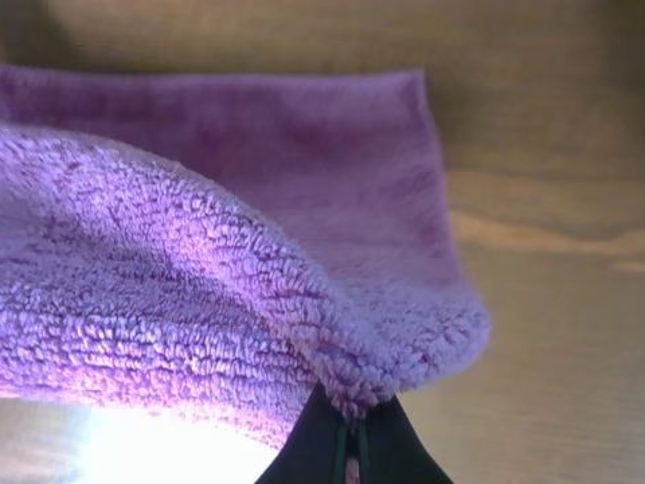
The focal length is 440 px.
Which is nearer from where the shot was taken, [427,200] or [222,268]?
[222,268]

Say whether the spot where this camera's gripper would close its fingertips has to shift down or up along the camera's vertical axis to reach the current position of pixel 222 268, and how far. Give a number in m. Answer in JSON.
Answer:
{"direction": "up", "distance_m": 0.027}

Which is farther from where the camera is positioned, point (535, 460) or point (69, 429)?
point (69, 429)

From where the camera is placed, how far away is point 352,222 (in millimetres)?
253

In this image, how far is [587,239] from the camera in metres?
0.257

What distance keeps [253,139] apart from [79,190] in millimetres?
133

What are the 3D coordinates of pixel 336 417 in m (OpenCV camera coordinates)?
(0.002, 0.028, 0.070)

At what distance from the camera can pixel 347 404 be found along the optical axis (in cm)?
7.2

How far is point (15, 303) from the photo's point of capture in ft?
0.443

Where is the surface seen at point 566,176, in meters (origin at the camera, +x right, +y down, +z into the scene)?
(0.149, -0.040, 0.257)

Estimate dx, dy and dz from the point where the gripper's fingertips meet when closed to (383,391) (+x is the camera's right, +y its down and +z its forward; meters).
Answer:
(0.006, -0.009, -0.020)

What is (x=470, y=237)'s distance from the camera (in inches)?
10.39

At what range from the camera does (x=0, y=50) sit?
0.284 metres

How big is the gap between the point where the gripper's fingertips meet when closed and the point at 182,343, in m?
0.053

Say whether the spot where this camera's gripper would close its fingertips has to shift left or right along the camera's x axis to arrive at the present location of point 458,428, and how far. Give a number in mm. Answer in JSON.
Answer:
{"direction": "right", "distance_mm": 81}

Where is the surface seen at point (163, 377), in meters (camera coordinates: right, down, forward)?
(-0.044, 0.038, 0.125)

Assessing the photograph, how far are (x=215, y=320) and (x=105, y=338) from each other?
31 mm

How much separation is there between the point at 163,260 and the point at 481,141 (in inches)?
7.96

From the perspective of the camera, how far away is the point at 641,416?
259 millimetres

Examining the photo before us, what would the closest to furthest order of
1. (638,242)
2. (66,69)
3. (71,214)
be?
(71,214)
(638,242)
(66,69)

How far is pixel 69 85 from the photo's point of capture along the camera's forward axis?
10.92 inches

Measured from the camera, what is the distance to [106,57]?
0.914 feet

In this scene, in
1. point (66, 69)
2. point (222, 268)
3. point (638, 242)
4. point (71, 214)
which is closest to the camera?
point (222, 268)

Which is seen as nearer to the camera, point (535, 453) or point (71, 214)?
point (71, 214)

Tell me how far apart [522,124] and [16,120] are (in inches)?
12.28

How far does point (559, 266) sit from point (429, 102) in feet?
0.422

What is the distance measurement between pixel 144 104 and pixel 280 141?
3.53 inches
